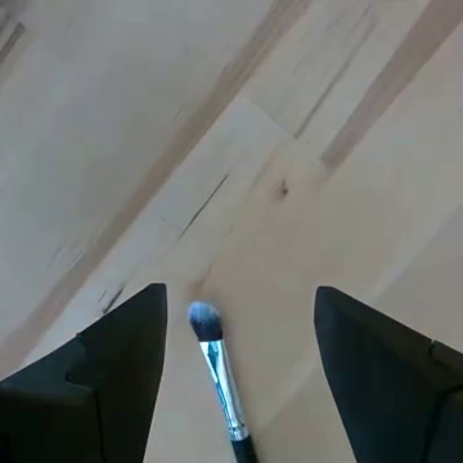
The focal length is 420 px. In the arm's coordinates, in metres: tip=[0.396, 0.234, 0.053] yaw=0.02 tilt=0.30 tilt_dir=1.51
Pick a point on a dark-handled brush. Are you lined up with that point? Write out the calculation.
Dark-handled brush: pixel (214, 360)
Spot straight below the gripper: (238, 286)
Gap right in the picture: about -0.009 m
Gap up in the picture: about -0.027 m
Picture right, in the arm's axes = (cos(yaw), sin(yaw)) = (cos(0.02), sin(0.02)) = (1.000, 0.020)
Picture up, in the arm's axes = (-sin(yaw), cos(yaw)) = (-0.020, 1.000)
Move = gap right * picture right + gap up * picture up = -0.009 * (1.000, 0.020) + (-0.027) * (-0.020, 1.000) = (-0.008, -0.027) m
Target = tip + move = (0.396, 0.234) + (-0.008, -0.027) = (0.388, 0.207) m
Length of the move = sqrt((-0.008)^2 + (-0.027)^2) = 0.028 m
Lined up (within 0.02 m)? 0.028 >= 0.02, so no
